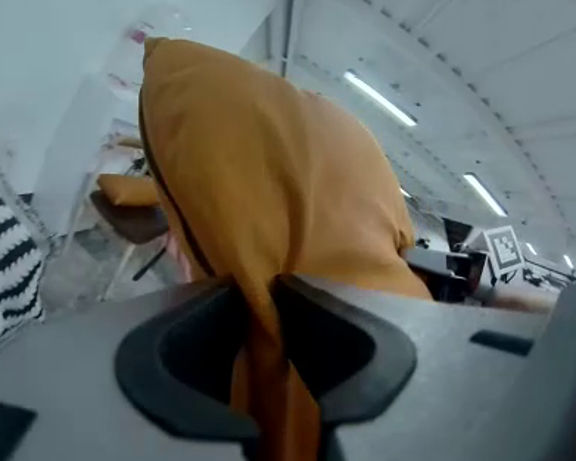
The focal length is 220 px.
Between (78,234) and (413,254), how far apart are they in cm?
153.7

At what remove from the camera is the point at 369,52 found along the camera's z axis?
2.239 meters

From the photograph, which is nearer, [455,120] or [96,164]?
[96,164]

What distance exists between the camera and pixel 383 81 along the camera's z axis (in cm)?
270.9

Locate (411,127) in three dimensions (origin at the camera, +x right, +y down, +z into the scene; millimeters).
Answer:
(2311, -1731, 3508)

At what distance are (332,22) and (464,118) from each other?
7.211 feet

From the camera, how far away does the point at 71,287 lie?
2.541 feet

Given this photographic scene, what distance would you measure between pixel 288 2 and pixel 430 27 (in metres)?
1.755

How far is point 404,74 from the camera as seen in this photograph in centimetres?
228.4

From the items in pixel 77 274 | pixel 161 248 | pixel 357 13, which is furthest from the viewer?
pixel 357 13

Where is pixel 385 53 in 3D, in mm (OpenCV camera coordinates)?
(1310, -2100, 2105)

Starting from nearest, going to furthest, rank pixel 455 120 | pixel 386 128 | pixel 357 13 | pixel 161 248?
pixel 161 248 → pixel 357 13 → pixel 455 120 → pixel 386 128

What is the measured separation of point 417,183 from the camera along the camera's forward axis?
5.421m

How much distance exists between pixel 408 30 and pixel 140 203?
2818 millimetres

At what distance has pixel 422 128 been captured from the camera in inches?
131.51

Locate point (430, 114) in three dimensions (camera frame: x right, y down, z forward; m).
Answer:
(2.232, -1.605, 2.784)

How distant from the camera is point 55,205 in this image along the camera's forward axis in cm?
81.3

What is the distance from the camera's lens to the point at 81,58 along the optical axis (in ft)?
1.746

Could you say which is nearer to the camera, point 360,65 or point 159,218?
point 159,218

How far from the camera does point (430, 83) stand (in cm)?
214.3

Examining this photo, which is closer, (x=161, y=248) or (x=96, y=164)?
(x=96, y=164)

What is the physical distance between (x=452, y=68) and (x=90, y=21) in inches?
121.41

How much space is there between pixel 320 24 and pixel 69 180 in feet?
10.726
